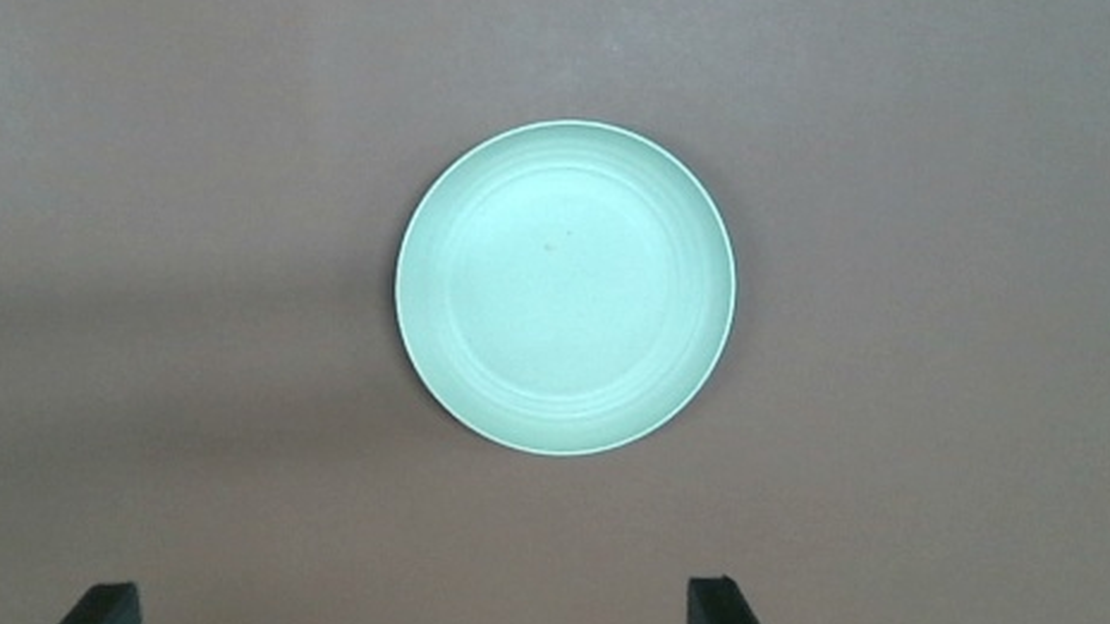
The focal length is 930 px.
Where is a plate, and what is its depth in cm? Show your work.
Location: (563, 261)
Opposite edges: (395, 286), (733, 286)
Size in the image = 733 - 395 = 338 px
True size ≈ 22.3 cm
Distance = focal length × true size / size in the image = 930 × 22.3 / 338 = 61.4 cm
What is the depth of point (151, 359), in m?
0.640
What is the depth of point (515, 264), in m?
0.625
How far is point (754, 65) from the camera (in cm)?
61.2
